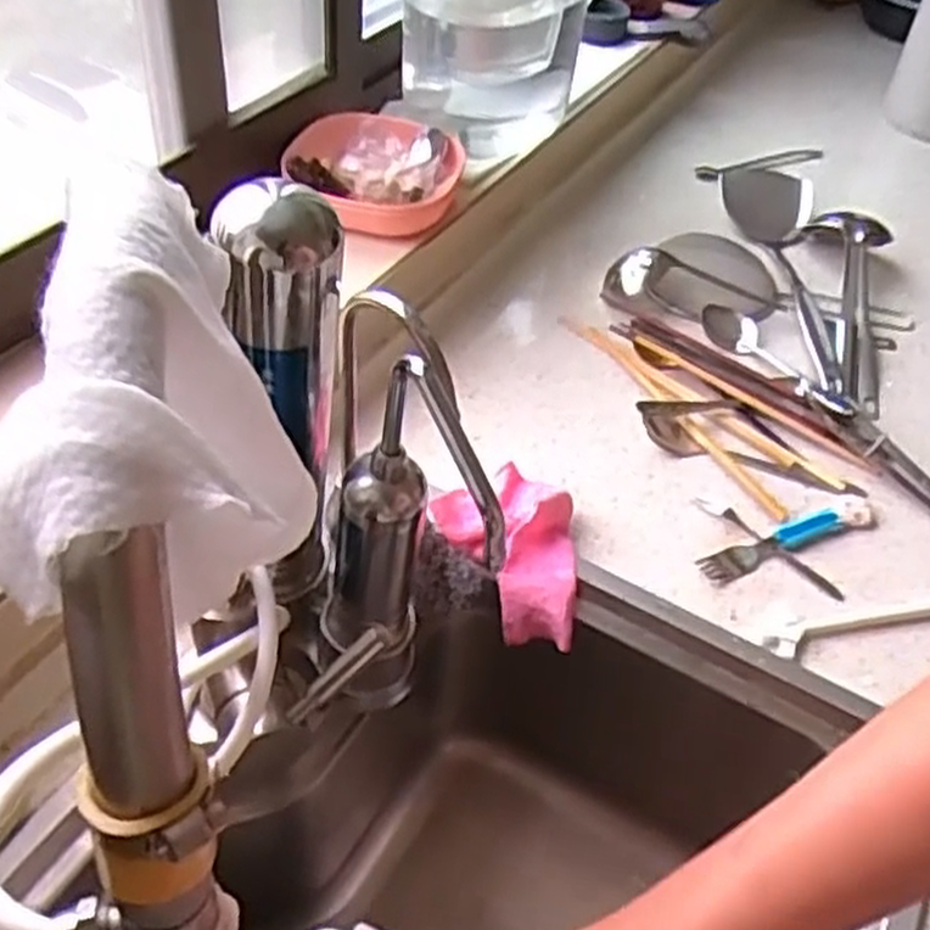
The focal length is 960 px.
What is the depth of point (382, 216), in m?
0.795
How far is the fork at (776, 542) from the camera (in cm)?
71.3
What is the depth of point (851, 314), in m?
0.862
